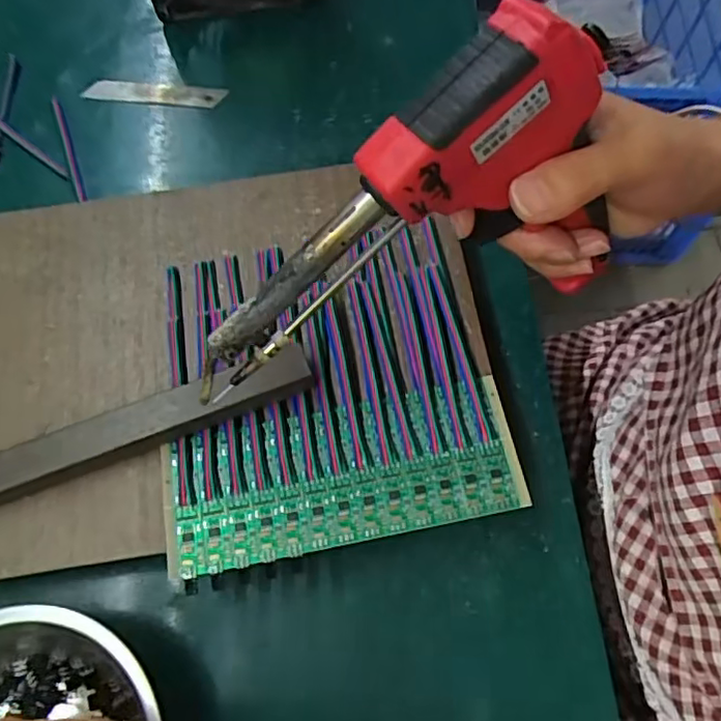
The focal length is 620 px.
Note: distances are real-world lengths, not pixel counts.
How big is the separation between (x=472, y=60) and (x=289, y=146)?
231mm

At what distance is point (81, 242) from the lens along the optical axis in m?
0.35

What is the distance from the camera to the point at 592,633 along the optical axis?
291 mm

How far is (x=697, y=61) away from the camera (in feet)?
3.53

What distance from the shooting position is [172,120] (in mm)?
424

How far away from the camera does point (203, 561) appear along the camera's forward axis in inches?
10.95

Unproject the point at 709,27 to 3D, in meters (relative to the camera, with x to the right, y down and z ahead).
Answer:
(0.595, -0.569, 1.062)

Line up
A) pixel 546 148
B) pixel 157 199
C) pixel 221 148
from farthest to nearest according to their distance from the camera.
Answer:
pixel 221 148
pixel 157 199
pixel 546 148

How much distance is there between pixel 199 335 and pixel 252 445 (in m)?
0.07

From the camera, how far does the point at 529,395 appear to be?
0.34m

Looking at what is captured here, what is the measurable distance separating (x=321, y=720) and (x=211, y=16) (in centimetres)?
46.4

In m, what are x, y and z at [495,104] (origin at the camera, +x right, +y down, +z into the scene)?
(0.045, -0.086, 0.208)

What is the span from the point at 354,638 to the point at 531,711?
8.6cm

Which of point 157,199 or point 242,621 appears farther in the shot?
point 157,199

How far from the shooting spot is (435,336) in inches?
12.50

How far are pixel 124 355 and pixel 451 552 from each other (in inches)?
7.61

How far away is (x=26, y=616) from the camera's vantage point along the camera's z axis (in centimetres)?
27.0

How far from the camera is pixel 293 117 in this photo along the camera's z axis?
42.7 centimetres

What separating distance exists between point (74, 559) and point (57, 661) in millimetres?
50

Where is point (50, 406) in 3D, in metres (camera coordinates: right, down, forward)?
(-0.155, 0.023, 0.312)

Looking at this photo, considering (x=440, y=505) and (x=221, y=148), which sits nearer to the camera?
(x=440, y=505)

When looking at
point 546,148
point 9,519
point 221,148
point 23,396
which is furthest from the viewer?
point 221,148
